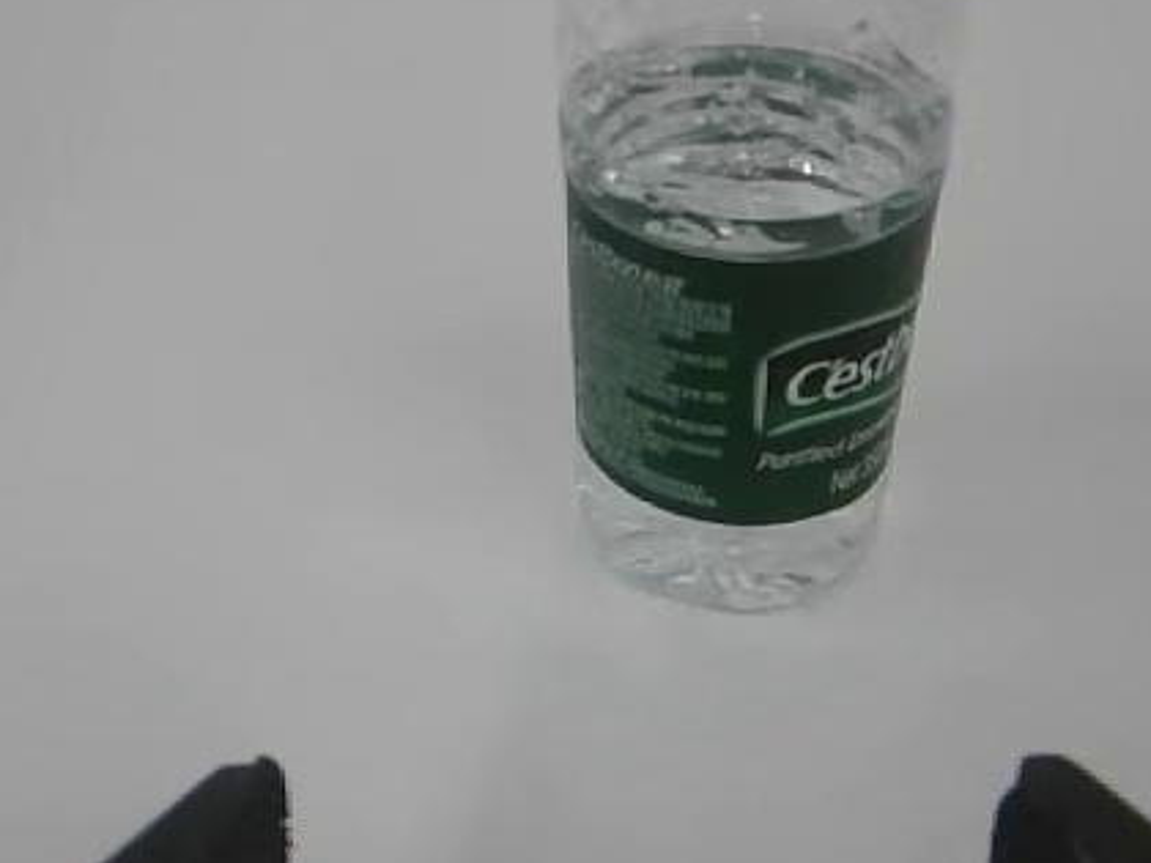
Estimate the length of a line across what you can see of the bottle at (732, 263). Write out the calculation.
True span ≈ 5.5 cm
Opposite edges: (571, 263), (924, 263)
Span in the image = 924 - 571 = 353 px
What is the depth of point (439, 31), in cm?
41.7
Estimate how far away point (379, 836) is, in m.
0.219
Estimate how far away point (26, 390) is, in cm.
29.9
